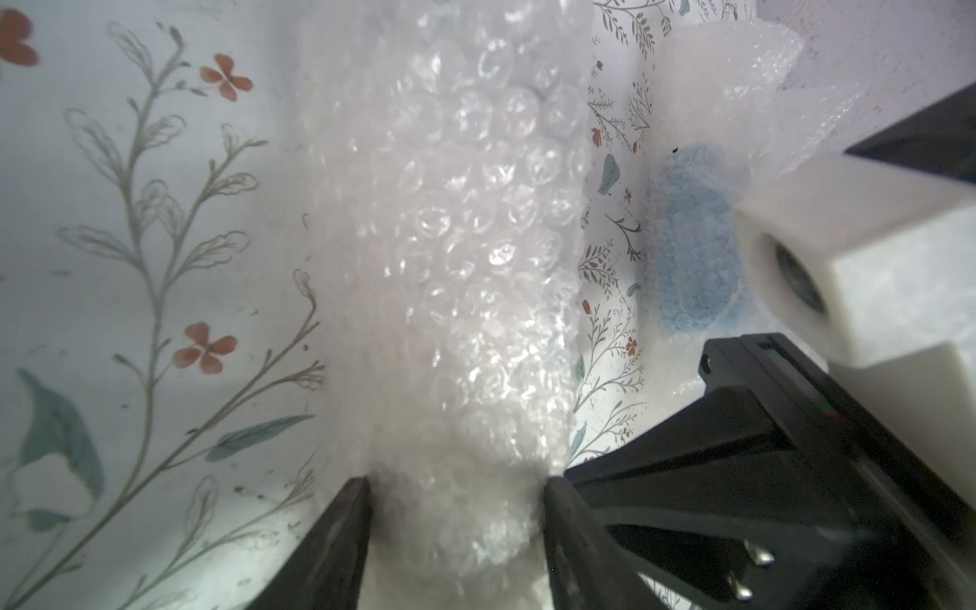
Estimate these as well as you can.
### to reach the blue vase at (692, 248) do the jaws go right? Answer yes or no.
Yes

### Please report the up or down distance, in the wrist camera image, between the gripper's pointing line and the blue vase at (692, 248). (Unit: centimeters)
Roughly 1.5cm up.

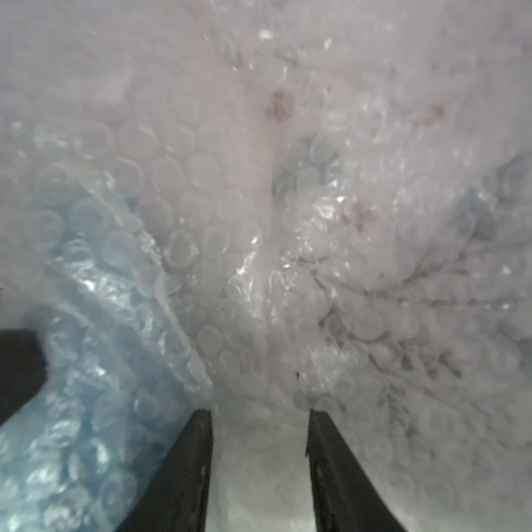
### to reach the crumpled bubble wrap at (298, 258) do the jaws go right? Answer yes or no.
Yes

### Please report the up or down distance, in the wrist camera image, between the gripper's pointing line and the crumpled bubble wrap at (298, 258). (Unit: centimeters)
Roughly 3.9cm up.

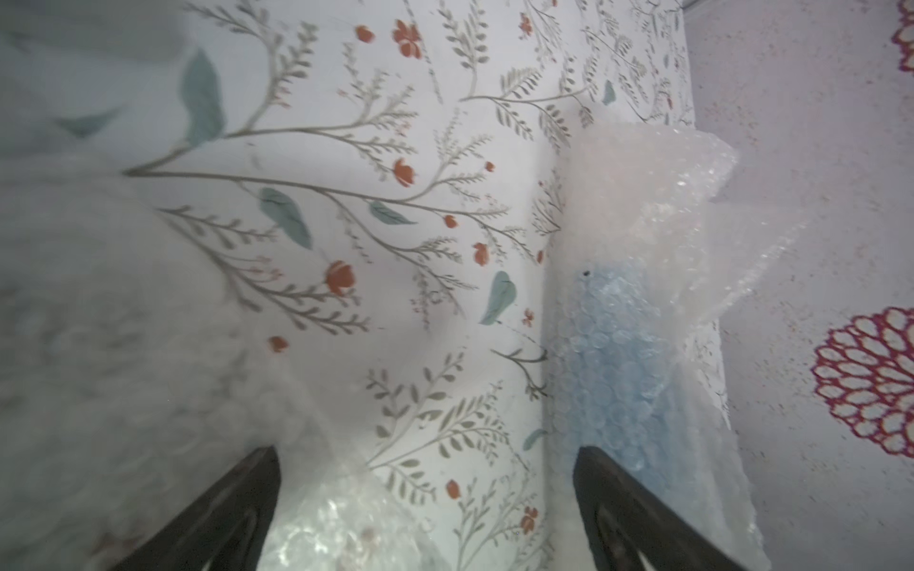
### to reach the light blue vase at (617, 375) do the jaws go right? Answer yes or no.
Yes

